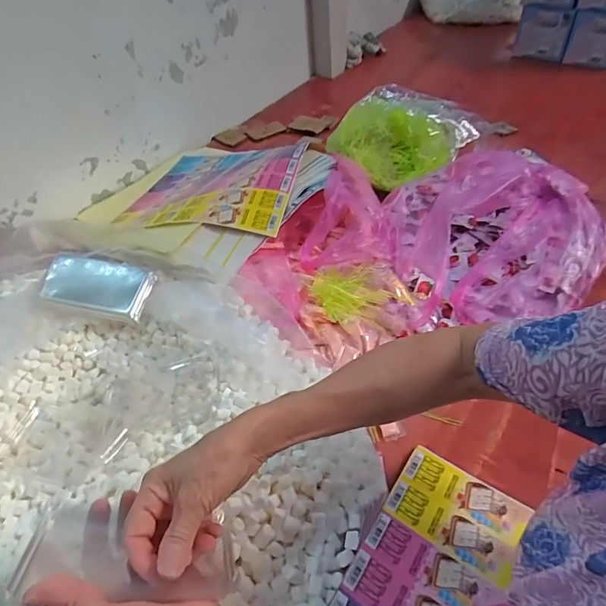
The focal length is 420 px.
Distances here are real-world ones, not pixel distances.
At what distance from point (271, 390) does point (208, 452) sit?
0.600 ft

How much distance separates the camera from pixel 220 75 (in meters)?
1.081

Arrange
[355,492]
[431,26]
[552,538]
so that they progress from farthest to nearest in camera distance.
1. [431,26]
2. [355,492]
3. [552,538]

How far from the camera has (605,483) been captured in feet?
0.912

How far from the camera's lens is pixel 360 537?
15.62 inches

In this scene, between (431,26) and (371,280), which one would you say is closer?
(371,280)

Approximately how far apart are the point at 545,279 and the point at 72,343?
64.5 centimetres

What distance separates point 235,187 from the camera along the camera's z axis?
70.5 centimetres

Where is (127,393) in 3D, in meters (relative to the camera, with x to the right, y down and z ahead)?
(-0.219, 0.114, 0.539)

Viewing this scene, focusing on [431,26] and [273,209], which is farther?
[431,26]

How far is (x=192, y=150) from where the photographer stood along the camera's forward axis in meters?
1.037

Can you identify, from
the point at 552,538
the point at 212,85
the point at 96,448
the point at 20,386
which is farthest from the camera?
the point at 212,85

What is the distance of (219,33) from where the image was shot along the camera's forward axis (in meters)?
1.019

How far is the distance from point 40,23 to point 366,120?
0.553m

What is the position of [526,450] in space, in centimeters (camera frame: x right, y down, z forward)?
(24.3, 16.0, 44.8)

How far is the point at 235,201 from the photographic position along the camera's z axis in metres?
0.675

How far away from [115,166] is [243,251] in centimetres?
43.8

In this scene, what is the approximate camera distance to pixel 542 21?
1.276 m

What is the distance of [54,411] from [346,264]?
414 mm

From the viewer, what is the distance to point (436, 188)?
685mm

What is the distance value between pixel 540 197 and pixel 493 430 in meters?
0.387

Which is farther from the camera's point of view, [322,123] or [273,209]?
[322,123]

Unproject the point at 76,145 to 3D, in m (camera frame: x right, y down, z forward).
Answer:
(-0.423, -0.295, 0.820)
